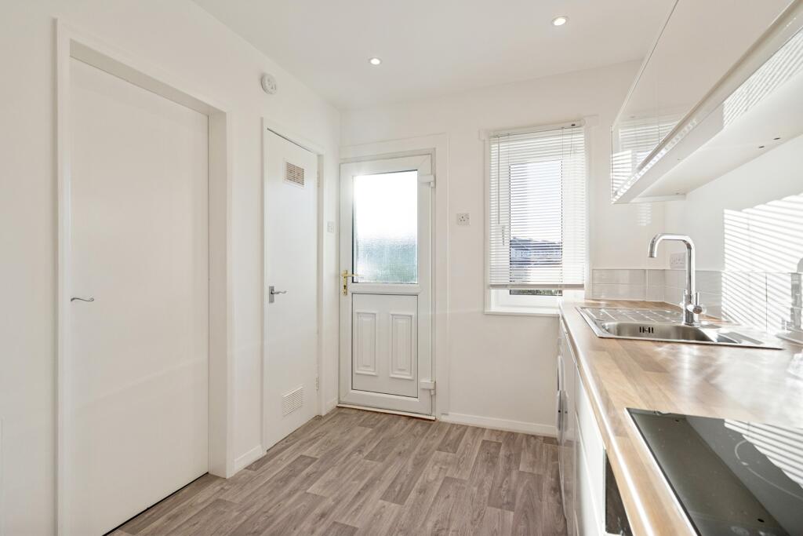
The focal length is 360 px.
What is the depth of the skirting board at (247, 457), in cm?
207.4
